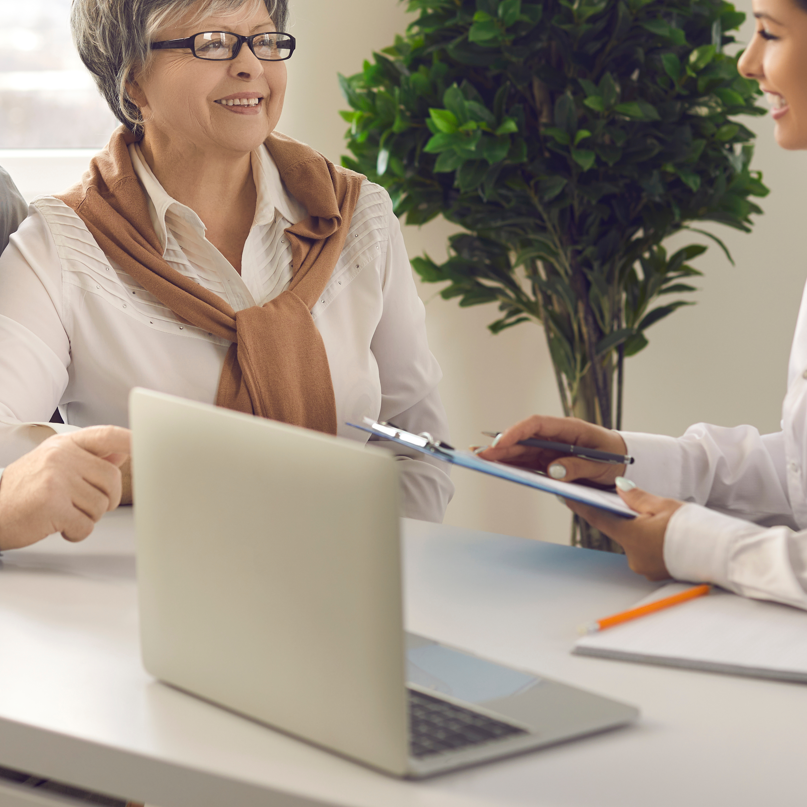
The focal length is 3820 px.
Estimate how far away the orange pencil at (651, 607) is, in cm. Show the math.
Edges: (595, 626), (710, 586)
Actual size across the line of sight ≈ 11.2 cm
Size in pixels = √((710 − 595)² + (626 − 586)²) = 122 px
Depth = focal length × actual size ÷ size in pixels = 3820 × 11.2 ÷ 122 = 350.7 cm
